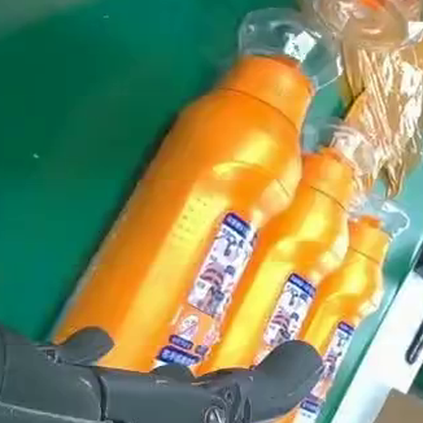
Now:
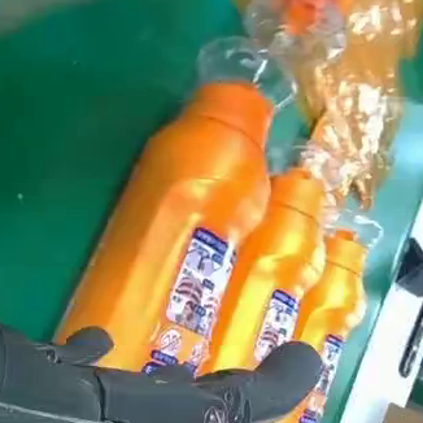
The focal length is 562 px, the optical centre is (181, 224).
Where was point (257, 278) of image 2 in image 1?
[274, 261]
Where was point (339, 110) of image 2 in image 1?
[378, 90]
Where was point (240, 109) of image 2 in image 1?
[279, 87]
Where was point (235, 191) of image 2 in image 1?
[265, 173]
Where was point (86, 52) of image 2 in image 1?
[119, 9]
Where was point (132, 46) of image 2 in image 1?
[170, 6]
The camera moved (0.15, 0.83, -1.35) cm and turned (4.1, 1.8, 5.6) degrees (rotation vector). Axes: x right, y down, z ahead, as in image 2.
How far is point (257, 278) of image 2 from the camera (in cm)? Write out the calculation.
In image 1: (274, 261)
Lens distortion: small
Without the rotation = (274, 261) rotated by (-4.1, -1.8, -5.6) degrees = (262, 293)
Shift in y = 293 − 278 = 15 px
Pixels from centre = 293 − 224 = 69 px
Depth = (focal length × move down − pixels from centre × move ahead) / shift = (562 × 0.83 − 69 × (-1.35)) / 15 = (466.46 − (-93.15)) / 15 = 559.61 / 15 = 37.3 cm
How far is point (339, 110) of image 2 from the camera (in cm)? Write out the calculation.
In image 1: (378, 90)
Lens distortion: small
Without the rotation = (378, 90) rotated by (-4.1, -1.8, -5.6) degrees = (344, 116)
Shift in y = 116 − 110 = 6 px, too small to triangulate
Estimated depth ≈ 53.0 cm
